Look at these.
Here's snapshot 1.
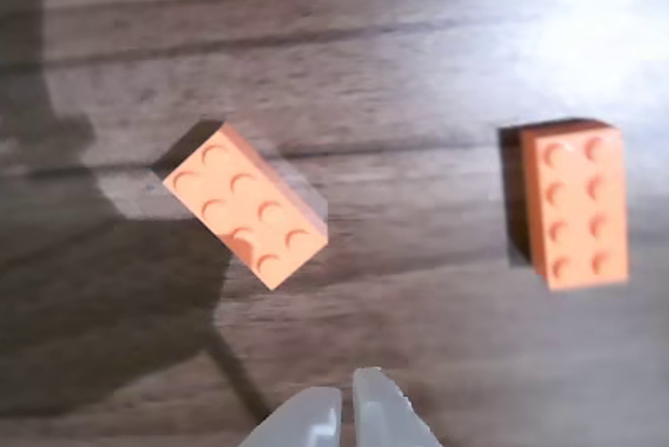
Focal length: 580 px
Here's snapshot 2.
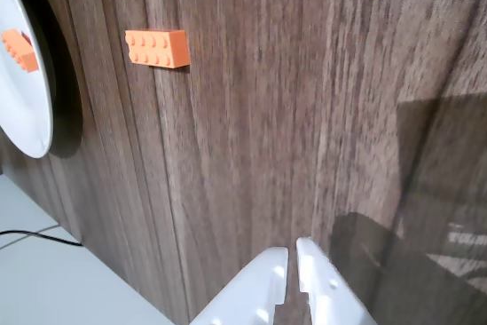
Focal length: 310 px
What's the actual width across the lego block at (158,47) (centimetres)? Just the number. 1.8
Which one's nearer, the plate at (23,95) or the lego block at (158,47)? lego block
